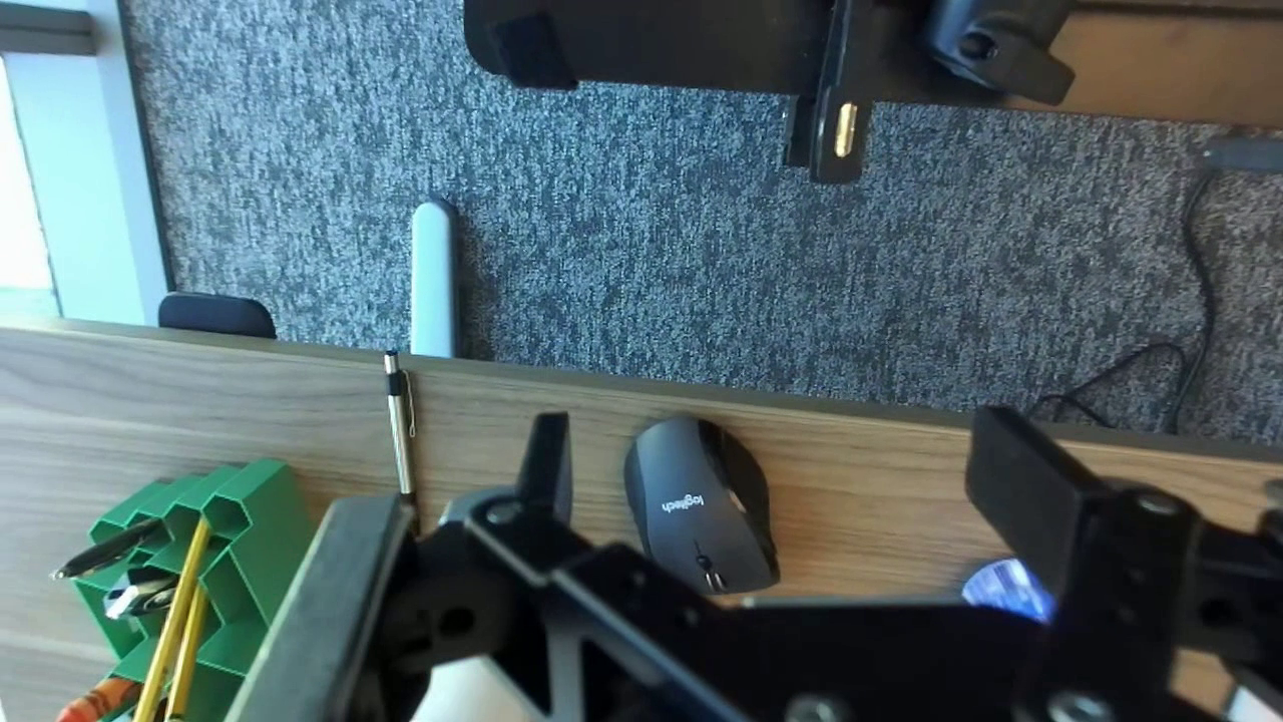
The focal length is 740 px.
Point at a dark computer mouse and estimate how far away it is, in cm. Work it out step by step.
Pixel: (693, 472)
Opposite edges: (634, 515), (768, 496)
Size in pixels = √((768 - 634)² + (515 - 496)²) = 135 px
Real size ≈ 6.6 cm
Depth = focal length × real size / size in pixels = 740 × 6.6 / 135 = 36.2 cm
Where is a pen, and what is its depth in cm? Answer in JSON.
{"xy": [104, 553], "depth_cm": 35.9}
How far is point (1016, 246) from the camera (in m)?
1.01
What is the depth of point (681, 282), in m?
1.09
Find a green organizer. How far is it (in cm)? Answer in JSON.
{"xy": [247, 499], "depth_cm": 38.0}
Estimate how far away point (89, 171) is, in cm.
114.3
